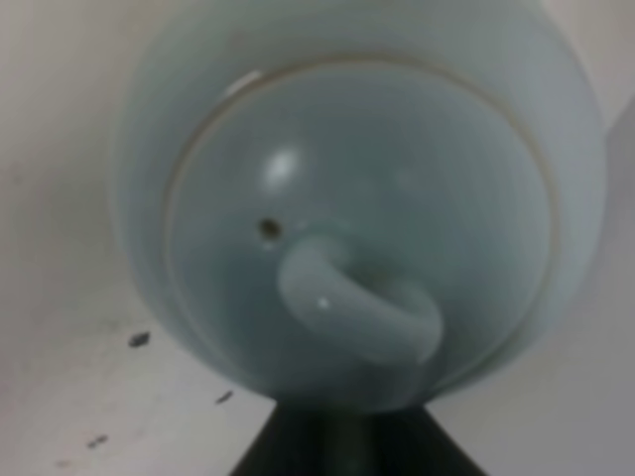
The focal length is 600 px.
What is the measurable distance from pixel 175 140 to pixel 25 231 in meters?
0.054

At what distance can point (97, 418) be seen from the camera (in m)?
0.285

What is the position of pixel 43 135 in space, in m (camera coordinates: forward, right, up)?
(0.170, -0.077, 0.029)

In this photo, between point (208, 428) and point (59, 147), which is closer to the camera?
point (59, 147)

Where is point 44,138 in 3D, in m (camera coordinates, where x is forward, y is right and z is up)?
(0.171, -0.077, 0.028)

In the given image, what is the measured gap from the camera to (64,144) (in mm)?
176

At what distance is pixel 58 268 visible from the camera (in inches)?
8.17

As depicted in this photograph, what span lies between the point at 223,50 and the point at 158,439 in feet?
0.763

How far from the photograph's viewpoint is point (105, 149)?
0.604 feet

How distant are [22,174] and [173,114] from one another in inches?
1.81

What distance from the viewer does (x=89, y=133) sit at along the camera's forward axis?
178 mm

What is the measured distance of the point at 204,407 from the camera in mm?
334

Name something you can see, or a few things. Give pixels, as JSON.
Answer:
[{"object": "blue porcelain teapot", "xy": [357, 213]}]

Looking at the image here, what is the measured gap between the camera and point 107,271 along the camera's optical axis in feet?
0.724

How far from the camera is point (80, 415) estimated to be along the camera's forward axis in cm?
27.6

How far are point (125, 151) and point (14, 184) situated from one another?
0.032 meters

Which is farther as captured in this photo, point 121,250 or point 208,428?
point 208,428

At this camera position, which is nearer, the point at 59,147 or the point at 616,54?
the point at 59,147
